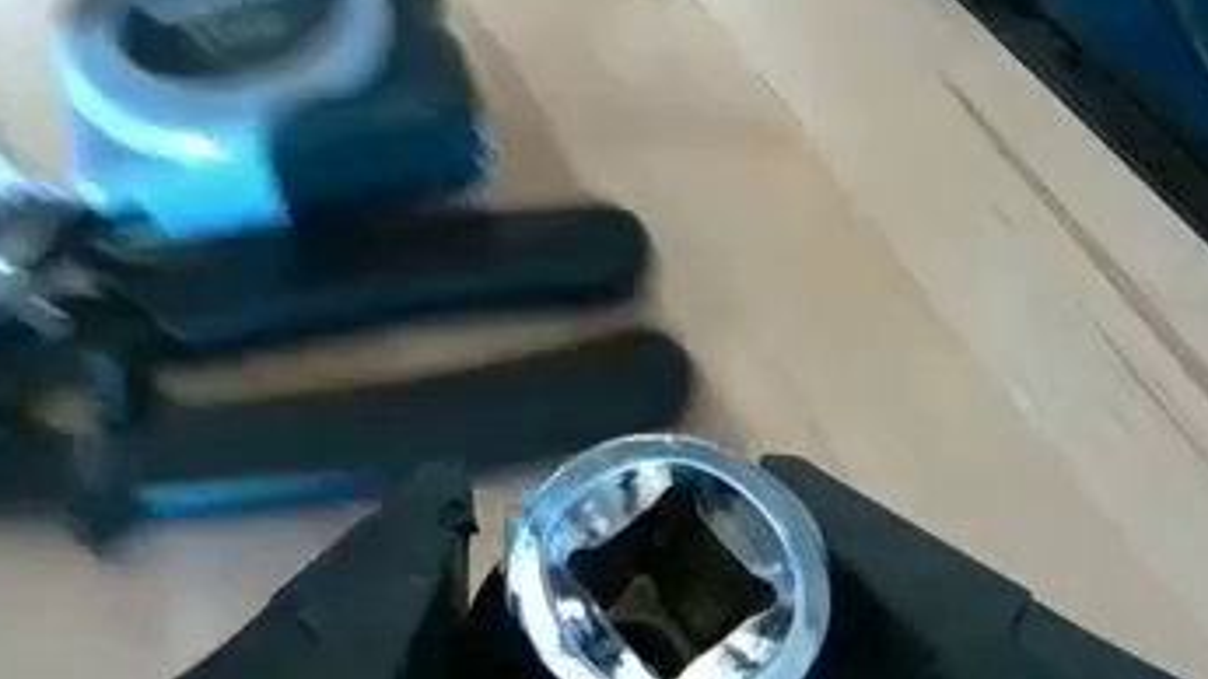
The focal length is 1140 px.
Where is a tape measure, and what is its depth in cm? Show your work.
Position in the image: (267, 92)
Opposite edges: (64, 97), (451, 33)
Apparent size = √((451 − 64)² + (97 − 33)²) = 392 px
True size ≈ 6.4 cm
Distance = focal length × true size ÷ apparent size = 1140 × 6.4 ÷ 392 = 18.6 cm
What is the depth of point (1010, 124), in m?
0.226
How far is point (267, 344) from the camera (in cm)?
18.4
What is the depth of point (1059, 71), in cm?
23.2
